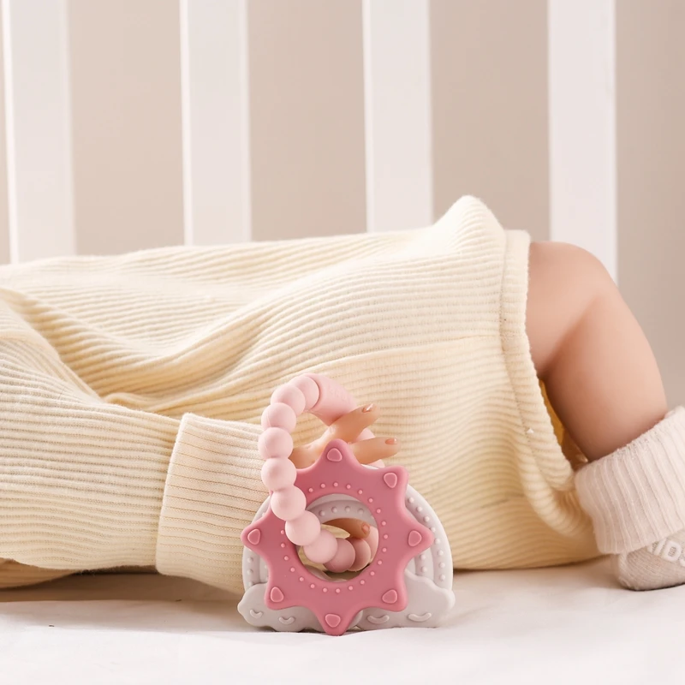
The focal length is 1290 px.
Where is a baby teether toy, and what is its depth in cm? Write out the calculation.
Position in the image: (323, 499)
Opposite edges: (271, 396), (384, 625)
Span in the image = sqrt((384 - 271)**2 + (625 - 396)**2) = 255 px
True span ~ 10.0 cm
Depth = focal length * true span / span in the image = 1290 * 10.0 / 255 = 50.6 cm
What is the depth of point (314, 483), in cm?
50.7
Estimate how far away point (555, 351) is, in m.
0.611
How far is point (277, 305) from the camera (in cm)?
60.4
